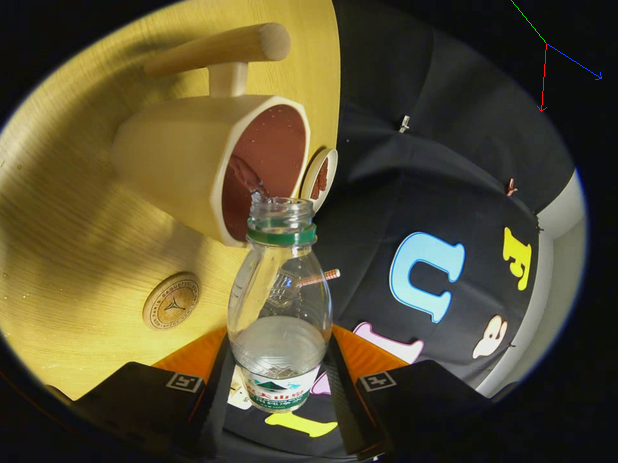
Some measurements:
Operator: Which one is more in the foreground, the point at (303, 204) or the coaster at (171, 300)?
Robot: Checking the point at (303, 204) against the coaster at (171, 300), the one with less depth is the point at (303, 204).
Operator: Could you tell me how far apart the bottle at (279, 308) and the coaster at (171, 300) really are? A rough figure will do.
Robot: The distance from the bottle at (279, 308) to the coaster at (171, 300) is 18 cm.
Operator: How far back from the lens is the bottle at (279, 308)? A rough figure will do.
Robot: From where the picture was taken, the bottle at (279, 308) is about 9 cm away.
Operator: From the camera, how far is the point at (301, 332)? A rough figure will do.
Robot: The camera sees the point at (301, 332) at a depth of 9 cm.
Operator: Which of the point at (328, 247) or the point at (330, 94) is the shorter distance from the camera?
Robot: Of the two, the point at (328, 247) and the point at (330, 94), the one nearest the camera is the point at (330, 94).
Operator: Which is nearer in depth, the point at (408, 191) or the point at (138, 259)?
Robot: Of the point at (408, 191) and the point at (138, 259), the shallower in depth is the point at (138, 259).
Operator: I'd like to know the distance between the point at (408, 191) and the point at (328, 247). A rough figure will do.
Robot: The point at (408, 191) and the point at (328, 247) sit about 44 cm from each other.
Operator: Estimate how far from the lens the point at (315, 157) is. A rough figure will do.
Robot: The camera sees the point at (315, 157) at a depth of 50 cm.
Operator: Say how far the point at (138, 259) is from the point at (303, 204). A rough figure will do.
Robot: Between the point at (138, 259) and the point at (303, 204), the distance is 16 cm.
